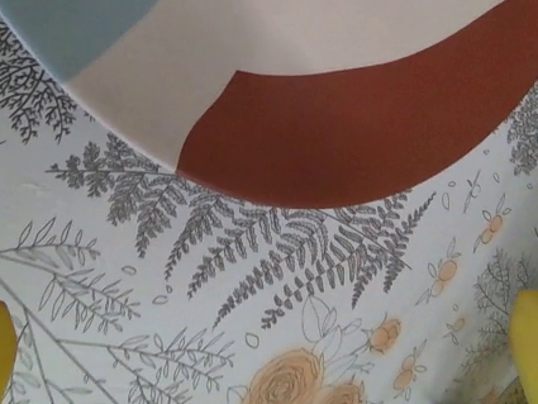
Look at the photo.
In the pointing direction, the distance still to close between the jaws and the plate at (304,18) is 78 mm.
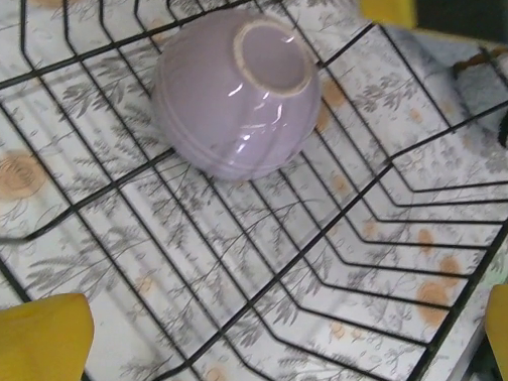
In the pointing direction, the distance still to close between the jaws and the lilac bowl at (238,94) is 142 mm.
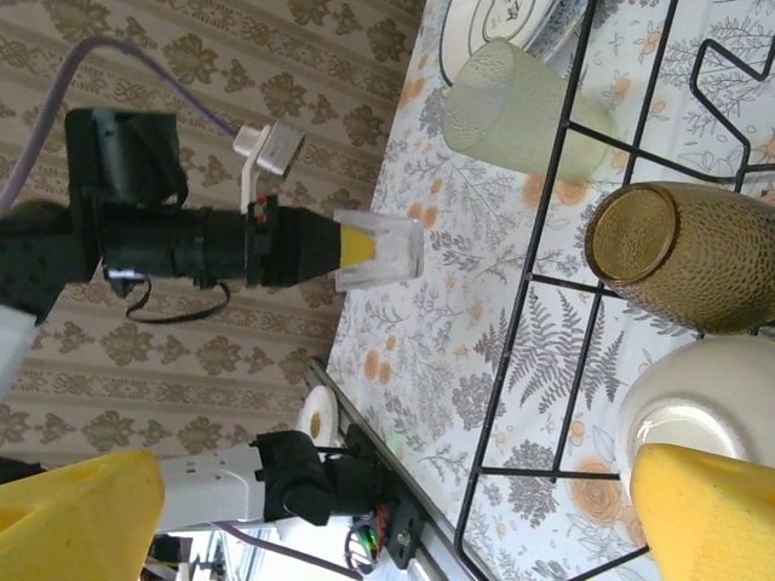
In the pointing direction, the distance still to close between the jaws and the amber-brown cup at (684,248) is 115 mm.
